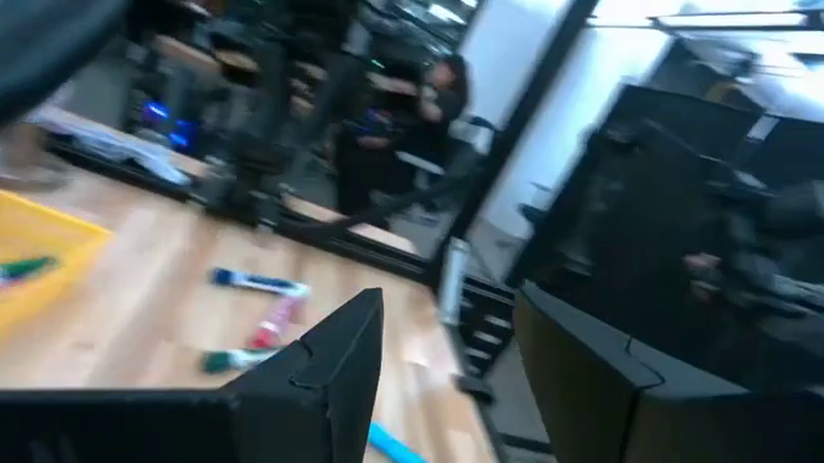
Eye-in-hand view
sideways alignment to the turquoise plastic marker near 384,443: left by 0.040 m
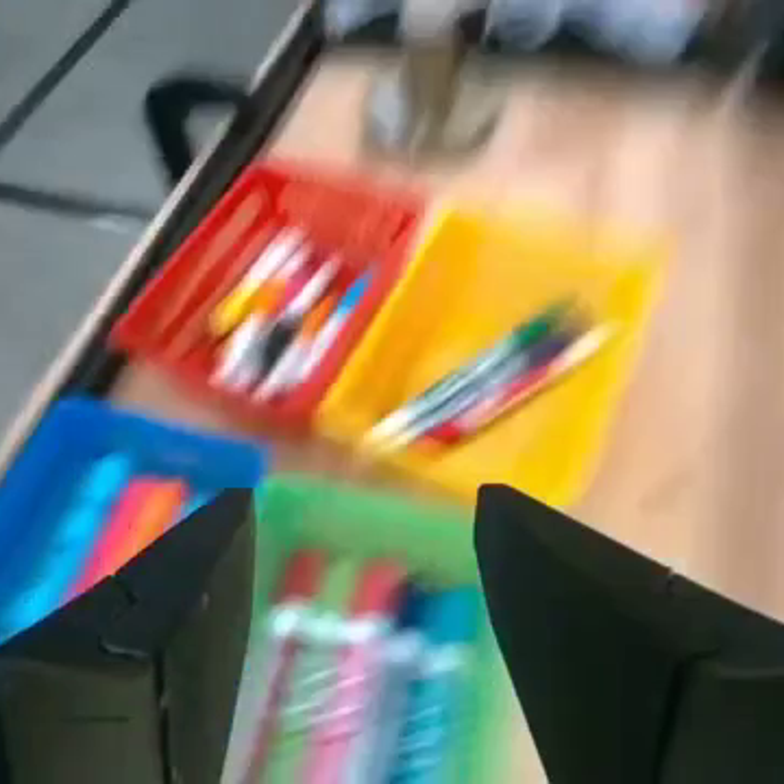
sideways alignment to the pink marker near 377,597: right by 0.020 m
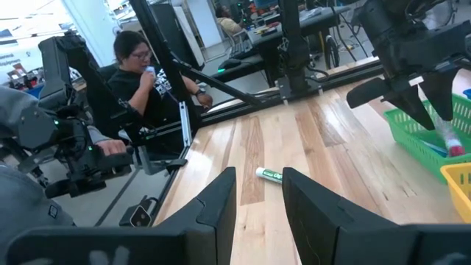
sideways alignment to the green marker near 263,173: right by 0.042 m
